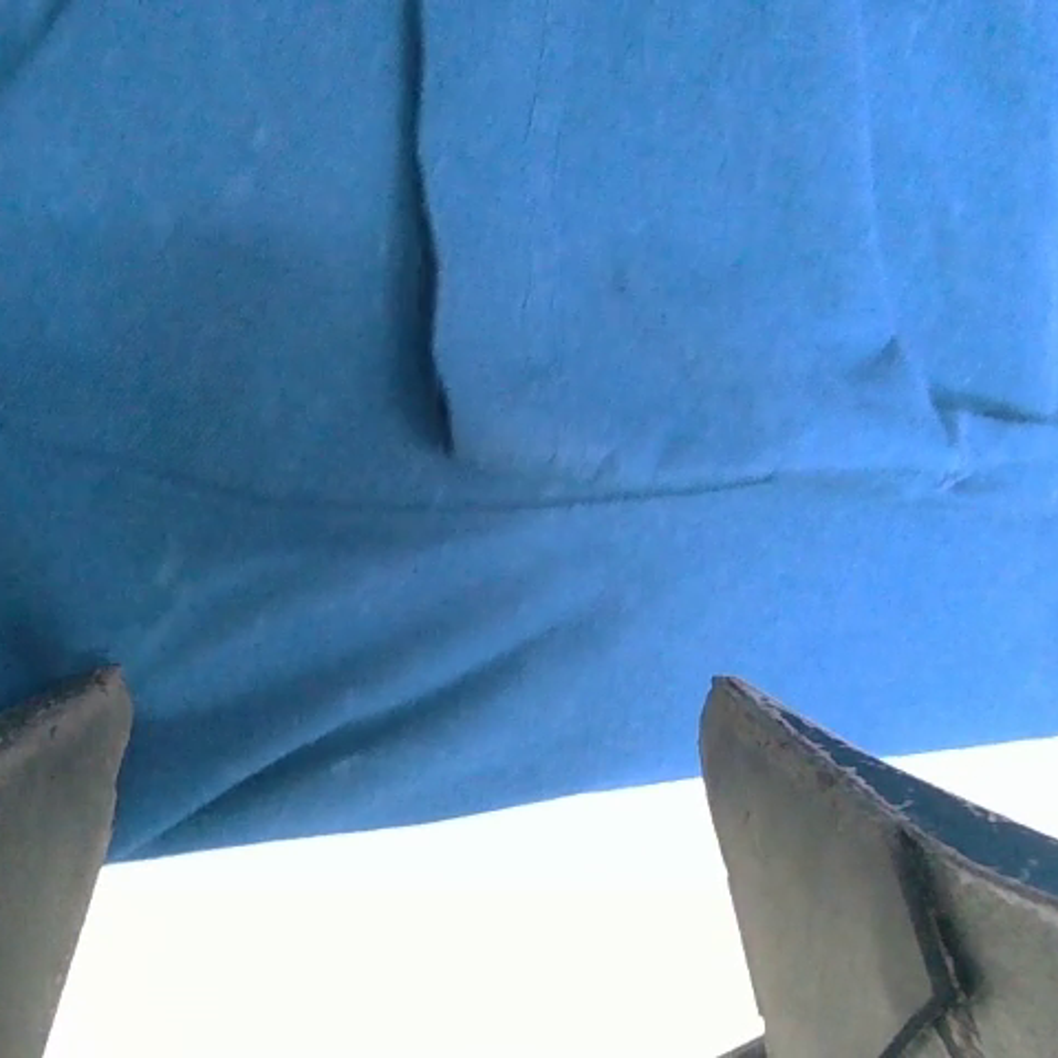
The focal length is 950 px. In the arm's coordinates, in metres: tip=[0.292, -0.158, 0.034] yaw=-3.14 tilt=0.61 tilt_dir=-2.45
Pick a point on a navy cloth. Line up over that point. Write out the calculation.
Navy cloth: pixel (430, 369)
Going straight down, the gripper lands at: (367, 640)
Gap right in the picture: about 0.014 m
Gap up in the picture: about 0.045 m
Picture right, in the arm's axes = (cos(yaw), sin(yaw)) = (cos(-3.14), sin(-3.14)) = (-1.000, -0.002)
Picture up, in the arm's axes = (-sin(yaw), cos(yaw)) = (0.002, -1.000)
Move = gap right * picture right + gap up * picture up = 0.014 * (-1.000, -0.002) + 0.045 * (0.002, -1.000) = (-0.014, -0.045) m
Target = tip + move = (0.292, -0.158) + (-0.014, -0.045) = (0.278, -0.203) m
Distance to move = sqrt((-0.014)^2 + (-0.045)^2) = 0.047 m
Lined up before moving (within 0.02 m)? 0.047 >= 0.02, so no
